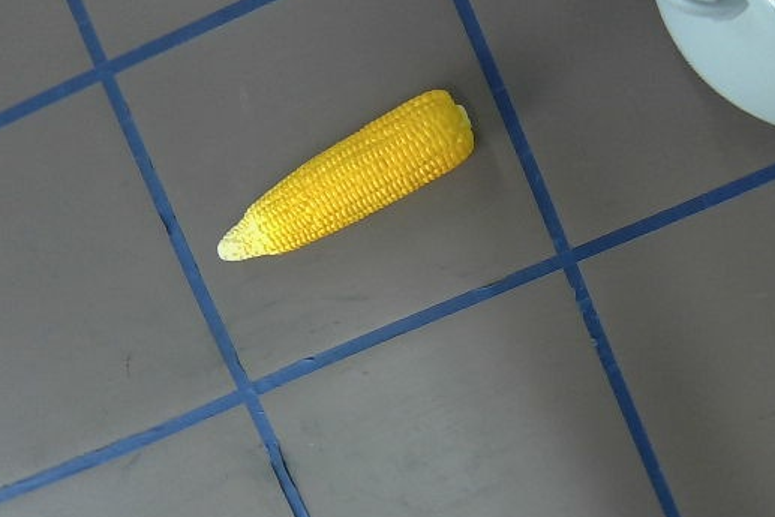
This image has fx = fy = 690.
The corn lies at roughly 42.1 cm from the camera.
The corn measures 4.7 cm across.
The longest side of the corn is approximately 18.7 cm.
